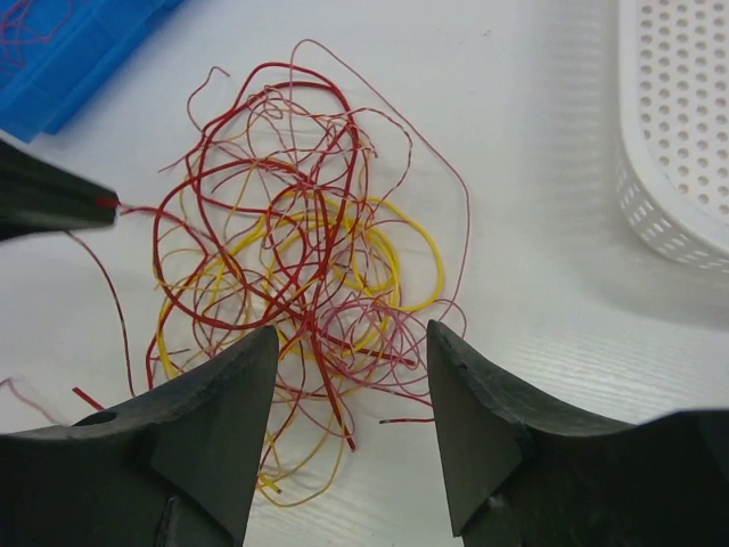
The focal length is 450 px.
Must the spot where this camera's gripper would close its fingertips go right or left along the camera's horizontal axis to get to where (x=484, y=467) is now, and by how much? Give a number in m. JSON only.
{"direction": "right", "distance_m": 0.026}

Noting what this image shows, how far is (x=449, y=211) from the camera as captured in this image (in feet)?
0.98

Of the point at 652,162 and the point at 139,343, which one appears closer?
the point at 652,162

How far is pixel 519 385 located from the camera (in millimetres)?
91

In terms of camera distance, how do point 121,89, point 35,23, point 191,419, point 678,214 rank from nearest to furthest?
point 191,419, point 678,214, point 121,89, point 35,23

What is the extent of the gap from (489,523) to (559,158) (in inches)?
10.55

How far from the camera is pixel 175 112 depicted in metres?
0.36

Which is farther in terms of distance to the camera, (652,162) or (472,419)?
(652,162)

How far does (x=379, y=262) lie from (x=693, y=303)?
18.5 centimetres

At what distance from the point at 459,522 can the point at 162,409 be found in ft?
0.23

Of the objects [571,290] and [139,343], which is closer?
[571,290]

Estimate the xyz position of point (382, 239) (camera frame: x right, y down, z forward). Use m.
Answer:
(0.010, -0.024, 0.300)

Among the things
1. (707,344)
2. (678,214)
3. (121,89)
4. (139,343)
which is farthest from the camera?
(121,89)

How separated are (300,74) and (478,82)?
0.446 feet

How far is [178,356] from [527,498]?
0.29 m

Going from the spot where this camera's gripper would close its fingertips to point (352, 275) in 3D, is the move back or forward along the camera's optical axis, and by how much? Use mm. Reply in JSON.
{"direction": "forward", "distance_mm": 146}

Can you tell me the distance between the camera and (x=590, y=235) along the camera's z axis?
0.909 feet

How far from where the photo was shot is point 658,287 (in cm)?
26.2

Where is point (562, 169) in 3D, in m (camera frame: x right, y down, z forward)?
(0.127, -0.070, 0.291)

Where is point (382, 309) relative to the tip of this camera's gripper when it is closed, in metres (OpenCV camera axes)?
(0.015, 0.002, 0.138)

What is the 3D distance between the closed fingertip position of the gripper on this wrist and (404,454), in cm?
14.7

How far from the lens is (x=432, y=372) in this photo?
13.9cm

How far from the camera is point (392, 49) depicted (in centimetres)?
33.8

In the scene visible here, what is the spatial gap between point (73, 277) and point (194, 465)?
326 millimetres

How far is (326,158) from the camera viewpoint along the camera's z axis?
0.32 metres

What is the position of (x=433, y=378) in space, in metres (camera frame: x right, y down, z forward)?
(0.020, 0.031, 0.137)

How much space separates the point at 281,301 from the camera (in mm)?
299
